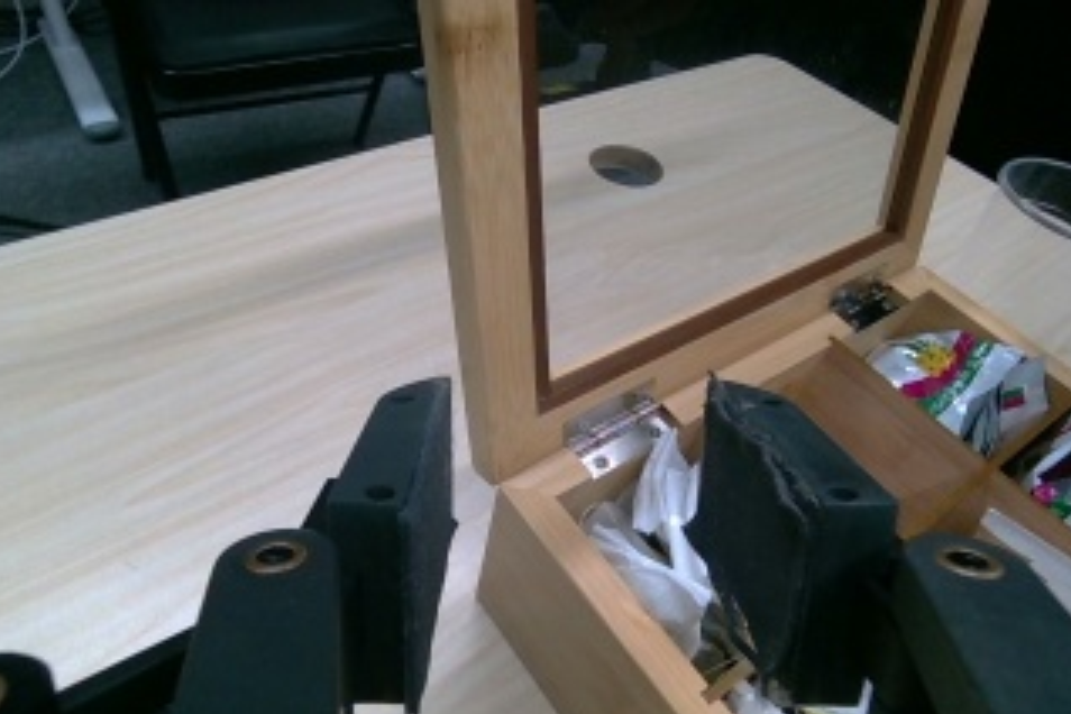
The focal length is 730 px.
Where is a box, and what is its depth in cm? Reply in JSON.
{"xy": [749, 328], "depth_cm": 26.2}
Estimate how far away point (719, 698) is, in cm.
18.3
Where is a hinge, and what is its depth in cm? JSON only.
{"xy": [611, 436], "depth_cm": 23.4}
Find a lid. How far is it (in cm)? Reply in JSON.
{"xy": [668, 207], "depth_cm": 22.4}
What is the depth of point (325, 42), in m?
0.998
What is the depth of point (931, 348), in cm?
30.4
